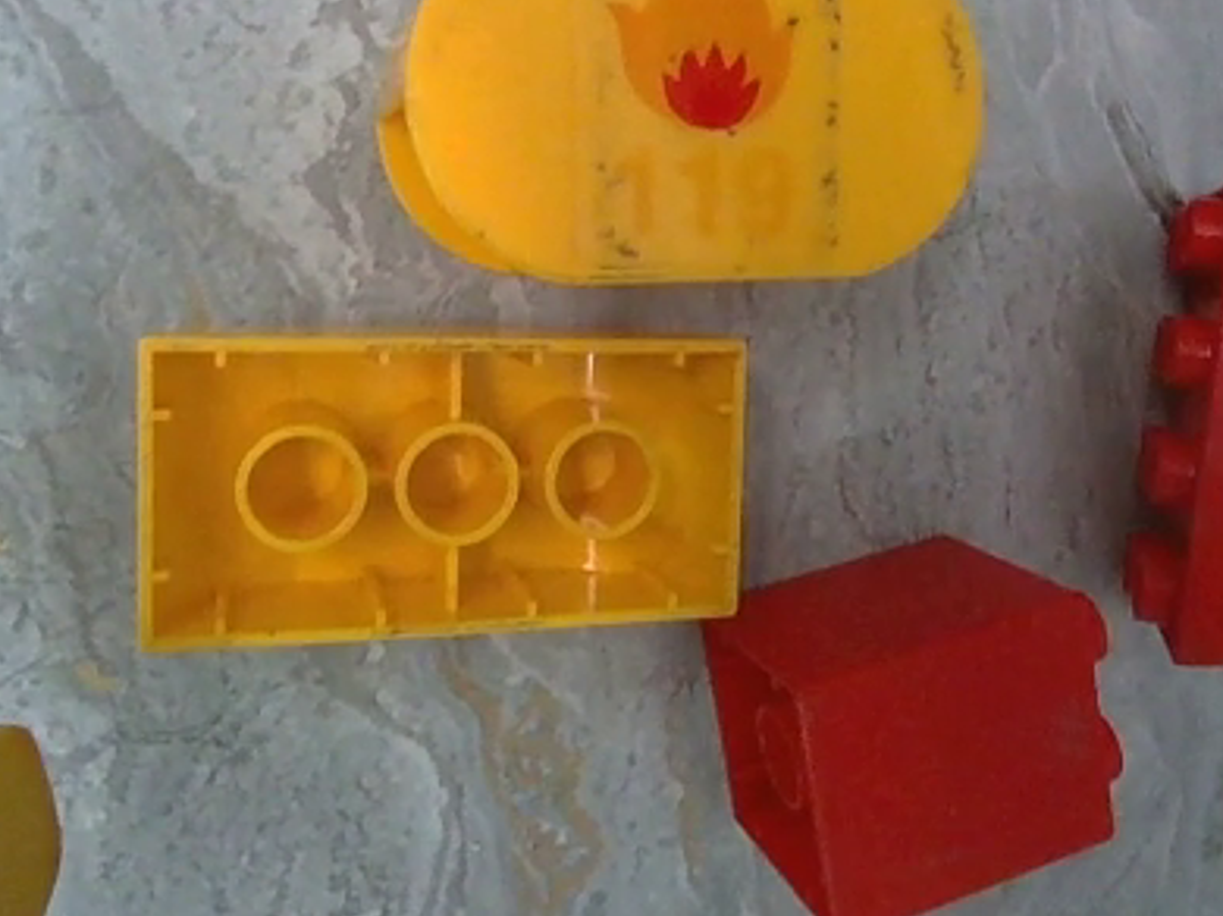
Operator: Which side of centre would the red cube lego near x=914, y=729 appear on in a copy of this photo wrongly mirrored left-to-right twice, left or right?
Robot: right
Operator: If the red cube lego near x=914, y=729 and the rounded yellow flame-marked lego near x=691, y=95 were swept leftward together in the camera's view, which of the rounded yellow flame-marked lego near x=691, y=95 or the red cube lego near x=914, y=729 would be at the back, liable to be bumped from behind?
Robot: the red cube lego
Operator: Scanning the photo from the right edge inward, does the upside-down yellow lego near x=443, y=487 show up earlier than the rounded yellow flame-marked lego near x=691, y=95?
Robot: no
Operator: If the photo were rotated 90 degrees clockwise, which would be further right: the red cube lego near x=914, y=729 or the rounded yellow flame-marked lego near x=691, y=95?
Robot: the rounded yellow flame-marked lego
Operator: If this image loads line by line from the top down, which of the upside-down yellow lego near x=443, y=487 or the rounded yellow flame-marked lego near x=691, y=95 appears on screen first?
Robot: the rounded yellow flame-marked lego
